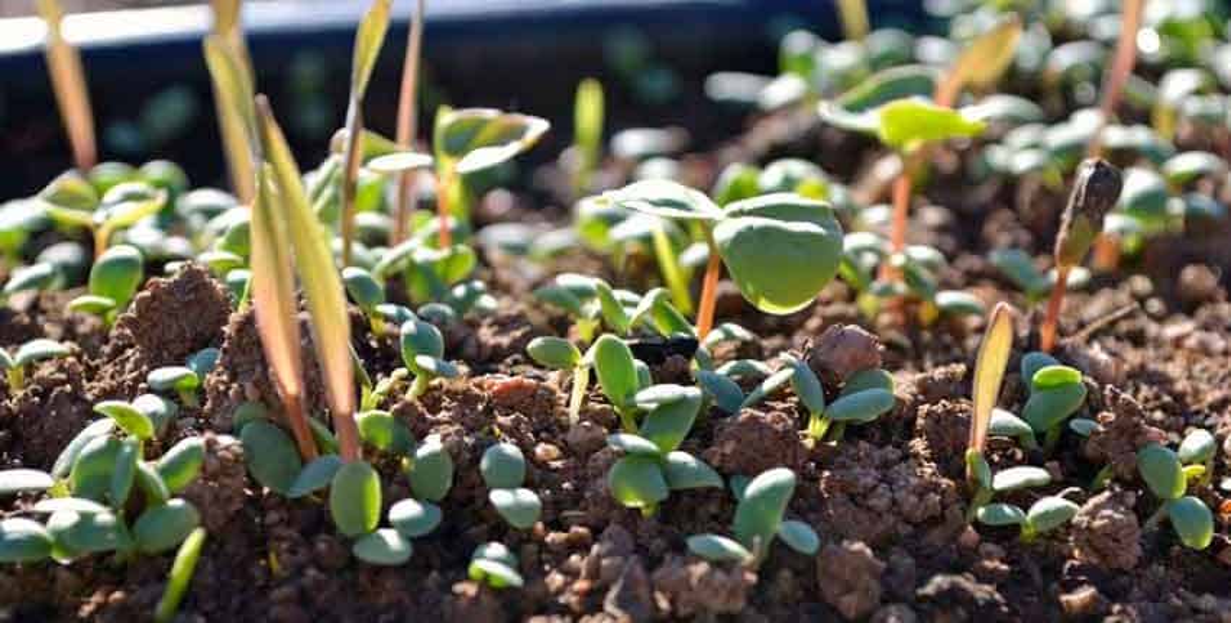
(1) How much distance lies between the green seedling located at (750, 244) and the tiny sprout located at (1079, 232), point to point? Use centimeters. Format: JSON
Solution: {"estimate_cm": 4.5}
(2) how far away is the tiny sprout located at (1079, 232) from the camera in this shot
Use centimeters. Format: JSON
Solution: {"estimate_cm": 28.2}
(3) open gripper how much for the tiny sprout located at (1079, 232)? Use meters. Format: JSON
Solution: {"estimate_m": 0.004}
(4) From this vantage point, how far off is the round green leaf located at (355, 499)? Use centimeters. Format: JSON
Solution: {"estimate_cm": 24.5}
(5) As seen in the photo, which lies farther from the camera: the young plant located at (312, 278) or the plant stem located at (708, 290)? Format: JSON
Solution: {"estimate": "plant stem"}
